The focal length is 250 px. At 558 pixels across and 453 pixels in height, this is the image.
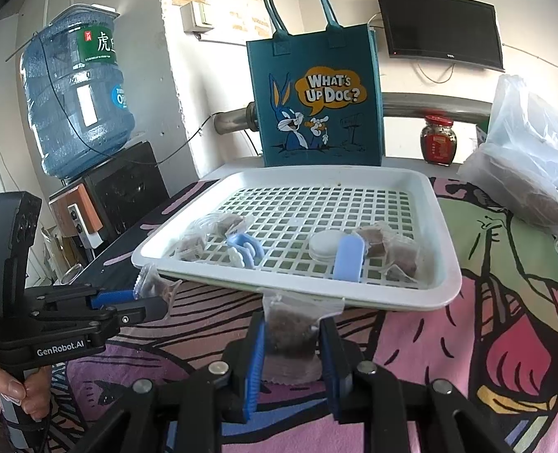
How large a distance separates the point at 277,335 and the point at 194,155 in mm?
570

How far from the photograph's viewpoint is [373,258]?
21.3 centimetres

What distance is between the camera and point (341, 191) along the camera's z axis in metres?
0.35

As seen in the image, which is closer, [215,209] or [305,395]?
[305,395]

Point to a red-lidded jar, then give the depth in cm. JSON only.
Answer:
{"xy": [438, 140], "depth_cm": 42.1}

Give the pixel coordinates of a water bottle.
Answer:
(75, 95)

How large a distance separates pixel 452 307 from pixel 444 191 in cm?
23.1

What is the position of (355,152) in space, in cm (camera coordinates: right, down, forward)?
(14.9, -14.9, 47.5)

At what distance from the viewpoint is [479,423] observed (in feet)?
0.12

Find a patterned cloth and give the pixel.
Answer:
(502, 347)

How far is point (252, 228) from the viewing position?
303 mm

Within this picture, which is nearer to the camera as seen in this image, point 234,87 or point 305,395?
point 305,395

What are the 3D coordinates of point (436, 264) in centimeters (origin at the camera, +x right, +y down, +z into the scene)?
(12.4, 2.8, 17.1)

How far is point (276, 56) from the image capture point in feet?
1.44

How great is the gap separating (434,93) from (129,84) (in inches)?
60.46

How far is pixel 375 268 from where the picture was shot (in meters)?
0.20

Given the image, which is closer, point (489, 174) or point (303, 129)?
point (489, 174)

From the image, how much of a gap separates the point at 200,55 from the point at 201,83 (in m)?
0.09

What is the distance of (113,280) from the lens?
10.99 inches

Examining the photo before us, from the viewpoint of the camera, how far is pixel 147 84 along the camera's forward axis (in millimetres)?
508
